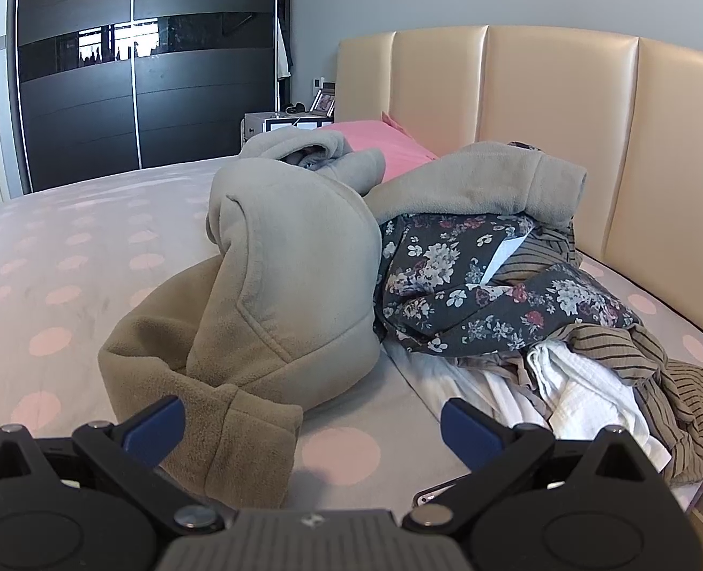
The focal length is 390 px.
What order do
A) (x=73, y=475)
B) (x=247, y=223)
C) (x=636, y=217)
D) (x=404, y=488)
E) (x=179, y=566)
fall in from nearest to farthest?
(x=179, y=566) → (x=73, y=475) → (x=404, y=488) → (x=247, y=223) → (x=636, y=217)

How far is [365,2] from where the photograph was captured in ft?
4.853

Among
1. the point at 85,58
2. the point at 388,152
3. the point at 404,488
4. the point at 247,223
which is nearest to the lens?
the point at 404,488

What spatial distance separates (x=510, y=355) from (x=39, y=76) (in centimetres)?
258.7

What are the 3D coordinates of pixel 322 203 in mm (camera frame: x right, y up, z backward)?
(-34, 97, -471)

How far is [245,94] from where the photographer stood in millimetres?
2205

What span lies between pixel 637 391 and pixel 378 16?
1655 millimetres

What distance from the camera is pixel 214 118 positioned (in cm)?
218.0

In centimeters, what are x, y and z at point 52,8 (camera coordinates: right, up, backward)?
(-164.0, 163.7, -139.8)

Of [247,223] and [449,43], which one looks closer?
[247,223]

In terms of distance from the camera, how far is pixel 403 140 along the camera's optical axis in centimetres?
109.4

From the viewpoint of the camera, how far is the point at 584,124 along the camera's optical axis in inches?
29.03

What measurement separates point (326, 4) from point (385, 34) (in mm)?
786

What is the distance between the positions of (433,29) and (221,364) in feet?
3.884

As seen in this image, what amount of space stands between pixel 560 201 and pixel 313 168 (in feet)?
1.224

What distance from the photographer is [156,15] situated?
174.1 centimetres

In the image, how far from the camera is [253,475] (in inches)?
11.23

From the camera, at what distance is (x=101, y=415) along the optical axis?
0.370m

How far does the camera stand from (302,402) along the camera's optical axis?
1.316 ft

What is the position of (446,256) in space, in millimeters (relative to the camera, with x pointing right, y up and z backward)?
(110, 34, -456)

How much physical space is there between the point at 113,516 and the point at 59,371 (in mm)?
506

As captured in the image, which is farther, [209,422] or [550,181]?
[550,181]

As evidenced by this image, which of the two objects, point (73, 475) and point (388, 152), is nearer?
point (73, 475)
